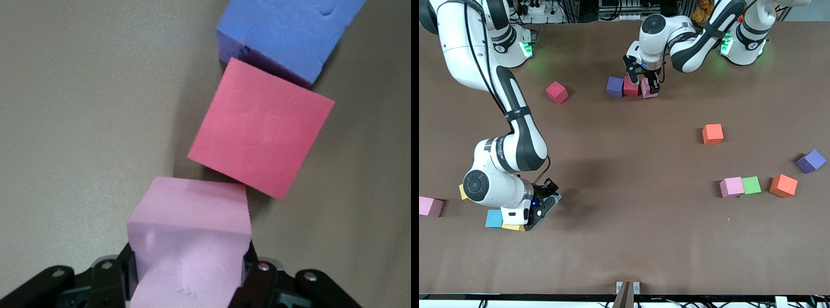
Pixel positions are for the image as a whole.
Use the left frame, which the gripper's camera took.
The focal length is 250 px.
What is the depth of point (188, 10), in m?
0.18
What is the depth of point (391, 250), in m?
0.22
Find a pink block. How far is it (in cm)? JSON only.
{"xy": [190, 247], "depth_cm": 13.2}
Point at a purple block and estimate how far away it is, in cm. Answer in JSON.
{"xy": [286, 32], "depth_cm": 12.6}
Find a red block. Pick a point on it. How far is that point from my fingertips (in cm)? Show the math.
Where the fingertips would meet: at (192, 250), depth ≈ 16.4 cm
Red block: at (260, 125), depth ≈ 13.5 cm
Forward = object depth − fingertip depth = 13.5 − 16.4 = -2.9 cm
Right of the fingertips ≈ 3.9 cm
Down from the fingertips ≈ -7.9 cm
Total distance = √(forward² + right² + down²) = √((-2.9)² + 3.9² + (-7.9)²) = 9.3 cm
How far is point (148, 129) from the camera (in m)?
0.19
